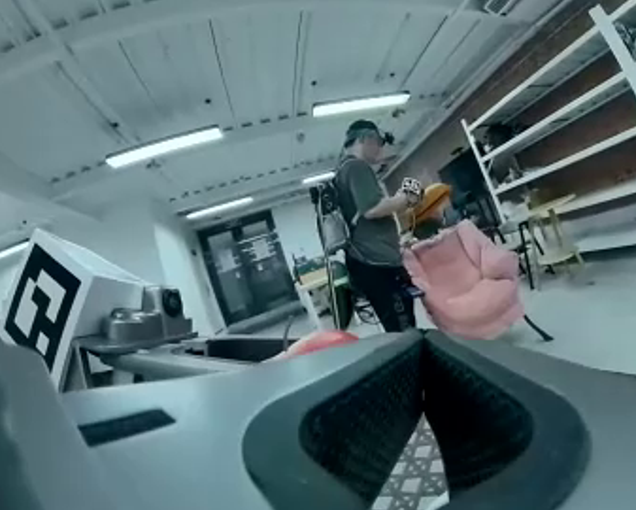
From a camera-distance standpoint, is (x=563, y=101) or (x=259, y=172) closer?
(x=563, y=101)

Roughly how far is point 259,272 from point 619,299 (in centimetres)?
521.3

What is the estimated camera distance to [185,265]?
5.507 metres

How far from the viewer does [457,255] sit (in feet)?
6.181

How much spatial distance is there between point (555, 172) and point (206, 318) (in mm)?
6094

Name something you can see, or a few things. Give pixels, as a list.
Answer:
- apple [323,342]

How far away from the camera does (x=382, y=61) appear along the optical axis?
108.97 inches

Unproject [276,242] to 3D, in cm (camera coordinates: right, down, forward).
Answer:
(-76.8, -21.6, 554.3)

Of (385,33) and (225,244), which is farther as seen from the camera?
(225,244)

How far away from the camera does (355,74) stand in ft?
9.753

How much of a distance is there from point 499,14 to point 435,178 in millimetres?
3191

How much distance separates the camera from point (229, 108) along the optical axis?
3.143m

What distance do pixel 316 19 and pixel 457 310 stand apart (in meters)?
2.557

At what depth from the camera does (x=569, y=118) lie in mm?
1812

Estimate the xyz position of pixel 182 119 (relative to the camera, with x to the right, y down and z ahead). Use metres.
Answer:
(-1.638, -1.420, 3.109)

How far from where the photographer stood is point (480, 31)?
2.250 meters

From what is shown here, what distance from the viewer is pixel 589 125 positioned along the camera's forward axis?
1.726 meters

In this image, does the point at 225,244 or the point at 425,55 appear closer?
the point at 425,55
